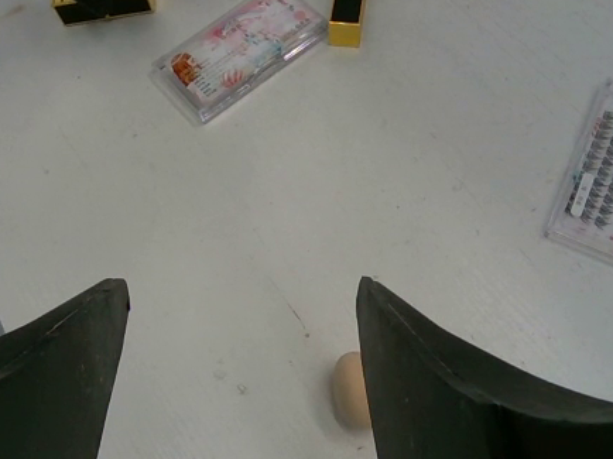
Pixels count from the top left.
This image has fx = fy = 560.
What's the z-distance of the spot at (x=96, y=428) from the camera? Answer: The spot at (x=96, y=428) appears at a camera distance of 4.8 inches.
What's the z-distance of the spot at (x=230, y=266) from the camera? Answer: The spot at (x=230, y=266) appears at a camera distance of 13.4 inches.
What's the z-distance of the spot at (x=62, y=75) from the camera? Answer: The spot at (x=62, y=75) appears at a camera distance of 16.0 inches.
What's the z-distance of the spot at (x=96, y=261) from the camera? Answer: The spot at (x=96, y=261) appears at a camera distance of 13.6 inches.
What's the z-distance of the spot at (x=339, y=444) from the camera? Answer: The spot at (x=339, y=444) appears at a camera distance of 11.7 inches.
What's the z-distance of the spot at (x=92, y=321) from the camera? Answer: The spot at (x=92, y=321) appears at a camera distance of 4.7 inches.
